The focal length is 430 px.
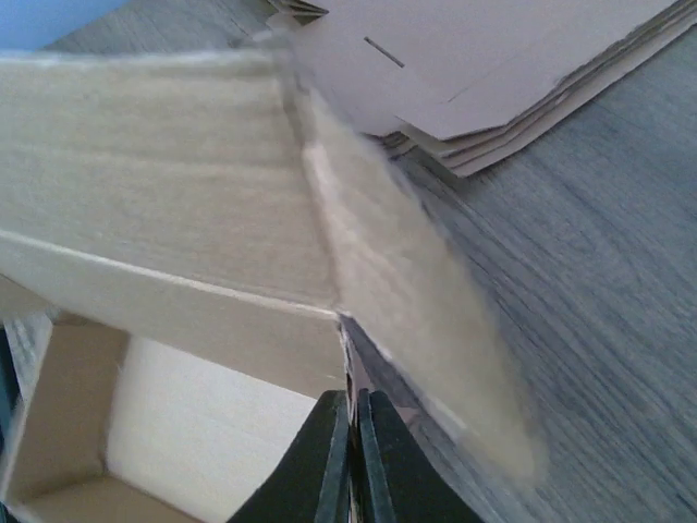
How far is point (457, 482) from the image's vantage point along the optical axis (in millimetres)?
232

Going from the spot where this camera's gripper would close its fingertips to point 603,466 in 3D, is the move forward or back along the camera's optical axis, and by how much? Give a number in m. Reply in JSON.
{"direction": "forward", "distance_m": 0.129}

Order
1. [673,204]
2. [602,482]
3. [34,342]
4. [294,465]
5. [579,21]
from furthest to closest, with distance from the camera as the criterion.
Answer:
[579,21] > [34,342] > [673,204] > [602,482] > [294,465]

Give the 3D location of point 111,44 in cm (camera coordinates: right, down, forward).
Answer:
(-26.8, -24.8, 47.9)

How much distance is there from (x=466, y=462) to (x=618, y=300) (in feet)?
0.450

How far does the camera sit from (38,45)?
54.4 centimetres

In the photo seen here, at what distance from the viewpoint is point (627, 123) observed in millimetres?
319

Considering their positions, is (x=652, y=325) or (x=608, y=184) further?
(x=608, y=184)

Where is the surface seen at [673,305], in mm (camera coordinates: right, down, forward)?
(198, 27, 254)

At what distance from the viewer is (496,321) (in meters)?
0.265

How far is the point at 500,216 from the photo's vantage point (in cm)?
30.1

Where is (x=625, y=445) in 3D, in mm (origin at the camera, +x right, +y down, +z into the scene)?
(151, 99, 227)

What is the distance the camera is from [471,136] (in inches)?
11.73

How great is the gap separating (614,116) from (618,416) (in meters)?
0.225

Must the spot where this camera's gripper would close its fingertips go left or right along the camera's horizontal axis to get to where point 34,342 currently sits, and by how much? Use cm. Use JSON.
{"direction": "left", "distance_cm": 23.4}

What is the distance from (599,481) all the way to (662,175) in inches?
8.26

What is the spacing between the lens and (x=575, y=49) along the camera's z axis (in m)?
0.332

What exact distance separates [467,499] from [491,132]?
0.237 meters

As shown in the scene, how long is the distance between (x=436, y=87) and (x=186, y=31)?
0.975ft

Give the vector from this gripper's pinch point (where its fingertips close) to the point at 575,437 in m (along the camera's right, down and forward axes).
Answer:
(0.125, 0.063, 0.137)

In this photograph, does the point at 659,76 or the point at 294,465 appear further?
the point at 659,76

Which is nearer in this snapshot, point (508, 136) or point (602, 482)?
point (602, 482)

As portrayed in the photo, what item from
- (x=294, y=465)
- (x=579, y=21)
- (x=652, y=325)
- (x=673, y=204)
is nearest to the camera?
(x=294, y=465)

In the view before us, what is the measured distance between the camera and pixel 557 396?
0.796 feet

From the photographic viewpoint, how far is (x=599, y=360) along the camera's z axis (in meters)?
0.248

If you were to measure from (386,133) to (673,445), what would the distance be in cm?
26.7

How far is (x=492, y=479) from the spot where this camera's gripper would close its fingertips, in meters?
0.177
